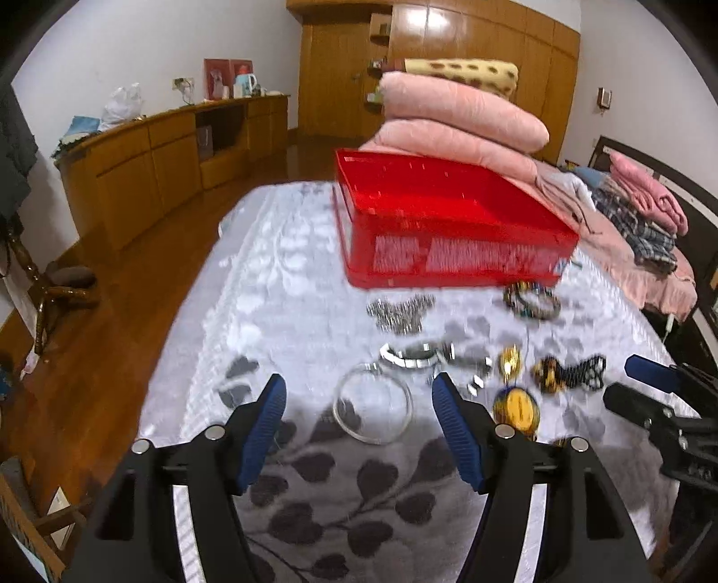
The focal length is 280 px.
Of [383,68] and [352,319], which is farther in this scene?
[383,68]

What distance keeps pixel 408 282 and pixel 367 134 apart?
3.775m

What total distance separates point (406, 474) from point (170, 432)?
13.3 cm

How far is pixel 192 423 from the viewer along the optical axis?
125 mm

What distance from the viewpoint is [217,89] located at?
1.584 m

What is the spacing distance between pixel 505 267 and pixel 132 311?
118.3cm

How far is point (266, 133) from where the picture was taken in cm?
200.7

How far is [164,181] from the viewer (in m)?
1.144

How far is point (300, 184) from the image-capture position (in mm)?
399

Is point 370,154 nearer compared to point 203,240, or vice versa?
point 370,154

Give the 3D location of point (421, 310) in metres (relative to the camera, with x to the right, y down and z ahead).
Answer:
(0.048, 0.004, 0.211)

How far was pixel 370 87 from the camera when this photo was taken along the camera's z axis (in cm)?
274.6

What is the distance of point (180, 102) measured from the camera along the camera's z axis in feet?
4.295

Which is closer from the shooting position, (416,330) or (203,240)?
(416,330)

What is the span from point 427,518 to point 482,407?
71 mm

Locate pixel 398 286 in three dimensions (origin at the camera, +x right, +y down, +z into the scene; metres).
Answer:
(0.032, -0.016, 0.226)

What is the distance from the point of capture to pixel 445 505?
0.352 feet
